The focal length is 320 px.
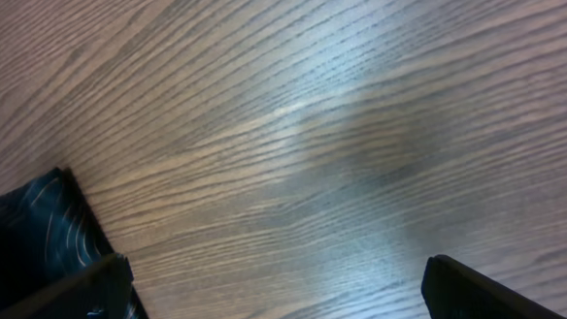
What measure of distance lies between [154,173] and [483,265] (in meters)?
0.278

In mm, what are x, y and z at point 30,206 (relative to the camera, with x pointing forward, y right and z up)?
(285, -235, -43)

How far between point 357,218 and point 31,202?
0.294 metres

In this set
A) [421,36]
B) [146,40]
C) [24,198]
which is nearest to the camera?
[421,36]

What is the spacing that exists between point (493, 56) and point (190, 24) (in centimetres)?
21.8

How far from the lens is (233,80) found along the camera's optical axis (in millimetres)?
248

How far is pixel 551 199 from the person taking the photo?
0.216 meters

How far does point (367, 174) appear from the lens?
0.789 ft

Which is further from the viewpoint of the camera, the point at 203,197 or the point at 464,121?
the point at 203,197

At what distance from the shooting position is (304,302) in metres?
0.278

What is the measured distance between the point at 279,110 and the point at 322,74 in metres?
0.043

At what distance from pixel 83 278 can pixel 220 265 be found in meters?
0.227

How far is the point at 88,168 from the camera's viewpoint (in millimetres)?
299

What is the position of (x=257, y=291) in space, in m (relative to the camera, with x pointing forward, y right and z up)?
(0.286, -0.024, -0.120)

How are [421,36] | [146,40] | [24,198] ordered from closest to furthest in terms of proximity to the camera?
[421,36] < [146,40] < [24,198]

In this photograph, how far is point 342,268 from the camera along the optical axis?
262 millimetres

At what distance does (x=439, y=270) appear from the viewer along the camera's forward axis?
0.291 ft

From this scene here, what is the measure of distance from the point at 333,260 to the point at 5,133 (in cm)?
35.0

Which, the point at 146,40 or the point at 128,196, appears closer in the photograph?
the point at 146,40

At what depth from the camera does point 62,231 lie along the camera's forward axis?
0.288 meters

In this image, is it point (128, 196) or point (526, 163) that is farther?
point (128, 196)

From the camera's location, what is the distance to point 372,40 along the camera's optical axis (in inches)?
8.62

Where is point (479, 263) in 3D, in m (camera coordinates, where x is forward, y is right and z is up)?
(0.237, 0.145, -0.077)
